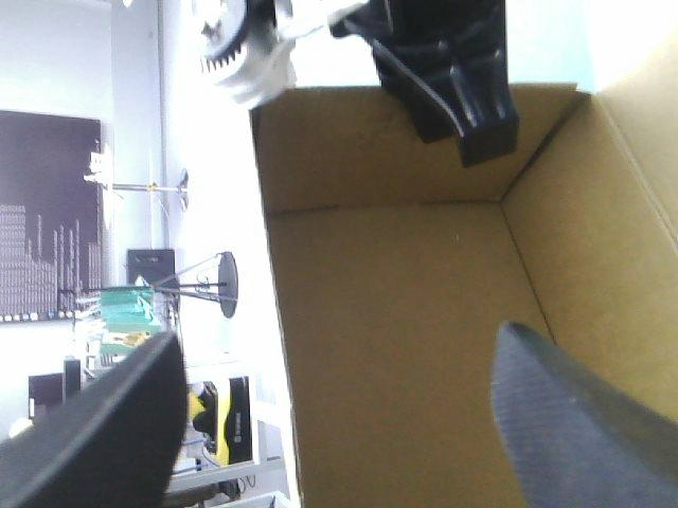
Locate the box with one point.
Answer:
(392, 319)

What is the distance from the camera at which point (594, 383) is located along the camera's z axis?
0.090 metres

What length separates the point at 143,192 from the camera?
5148 millimetres

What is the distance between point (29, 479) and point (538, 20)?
358mm

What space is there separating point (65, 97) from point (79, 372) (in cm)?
392.9

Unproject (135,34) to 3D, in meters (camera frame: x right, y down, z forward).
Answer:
(-1.908, -1.855, 5.056)

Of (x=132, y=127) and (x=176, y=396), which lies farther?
(x=132, y=127)

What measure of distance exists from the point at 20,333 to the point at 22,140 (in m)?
1.706

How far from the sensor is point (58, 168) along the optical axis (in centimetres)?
482.8

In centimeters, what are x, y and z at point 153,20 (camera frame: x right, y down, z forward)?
(-175.1, -200.4, 509.9)

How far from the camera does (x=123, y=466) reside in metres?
0.089

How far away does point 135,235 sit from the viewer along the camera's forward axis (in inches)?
200.43

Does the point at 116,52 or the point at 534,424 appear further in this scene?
the point at 116,52

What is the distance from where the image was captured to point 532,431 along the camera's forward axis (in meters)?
0.100

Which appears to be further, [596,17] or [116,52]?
[116,52]

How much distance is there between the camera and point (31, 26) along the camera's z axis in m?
4.638

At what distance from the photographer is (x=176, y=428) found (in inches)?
4.45

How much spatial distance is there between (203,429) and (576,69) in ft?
10.955
